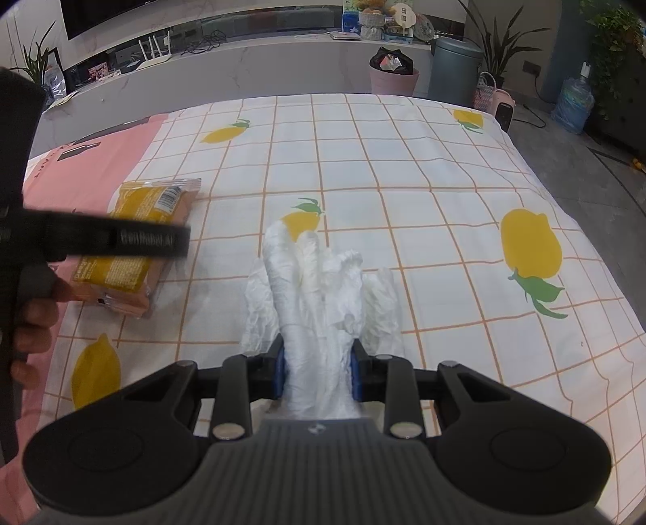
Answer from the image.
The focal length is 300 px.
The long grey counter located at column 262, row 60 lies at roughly 116.8 cm from the camera.
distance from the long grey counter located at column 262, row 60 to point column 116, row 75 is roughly 85.7 cm
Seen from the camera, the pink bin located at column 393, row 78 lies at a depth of 97.9 cm.
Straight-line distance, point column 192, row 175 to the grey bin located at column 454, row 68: 133.9 cm.
